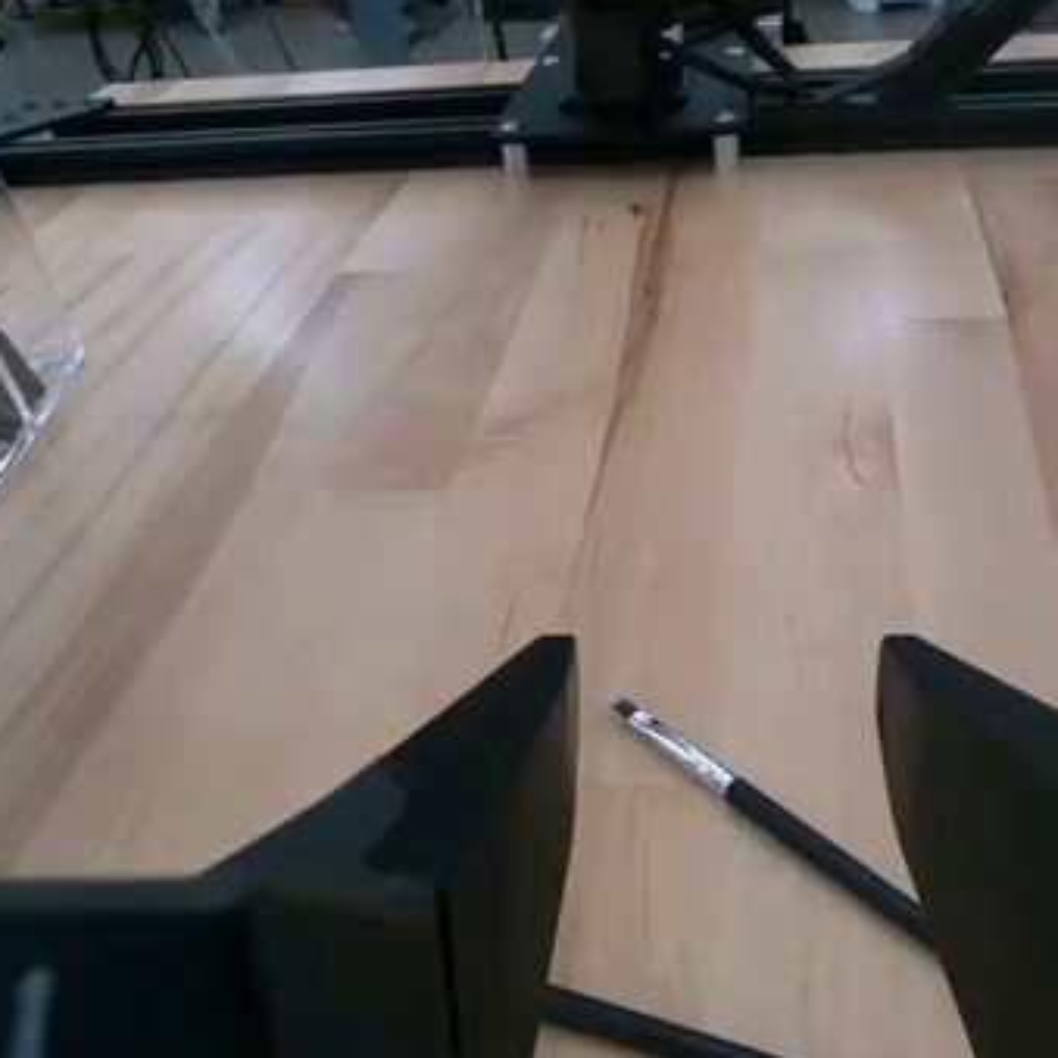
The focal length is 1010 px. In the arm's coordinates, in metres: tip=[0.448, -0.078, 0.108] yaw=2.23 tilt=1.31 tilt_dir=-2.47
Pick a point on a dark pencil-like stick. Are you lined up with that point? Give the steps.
Dark pencil-like stick: pixel (753, 803)
Spot straight below the gripper: below the picture
Gap right in the picture ~ 0.009 m
Gap up in the picture ~ 0.067 m
Picture right, in the arm's axes = (cos(yaw), sin(yaw)) = (cos(2.23), sin(2.23)) = (-0.612, 0.790)
Picture up, in the arm's axes = (-sin(yaw), cos(yaw)) = (-0.790, -0.612)
Move = gap right * picture right + gap up * picture up = 0.009 * (-0.612, 0.790) + 0.067 * (-0.790, -0.612) = (-0.058, -0.034) m
New position = tip + move = (0.448, -0.078) + (-0.058, -0.034) = (0.390, -0.112) m
Length of the move = sqrt((-0.058)**2 + (-0.034)**2) = 0.067 m
Lined up (within 0.02 m)? 0.067 >= 0.02, so no
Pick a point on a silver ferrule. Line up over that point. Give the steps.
Silver ferrule: pixel (644, 722)
Spot straight below the gripper: below the picture
Gap right in the picture ~ -0.015 m
Gap up in the picture ~ 0.093 m
Picture right, in the arm's axes = (cos(yaw), sin(yaw)) = (cos(2.23), sin(2.23)) = (-0.612, 0.790)
Picture up, in the arm's axes = (-sin(yaw), cos(yaw)) = (-0.790, -0.612)
Move = gap right * picture right + gap up * picture up = -0.015 * (-0.612, 0.790) + 0.093 * (-0.790, -0.612) = (-0.064, -0.069) m
New position = tip + move = (0.448, -0.078) + (-0.064, -0.069) = (0.384, -0.147) m
Length of the move = sqrt((-0.064)**2 + (-0.069)**2) = 0.094 m
Lined up to begin with (within 0.02 m)? 0.094 >= 0.02, so no
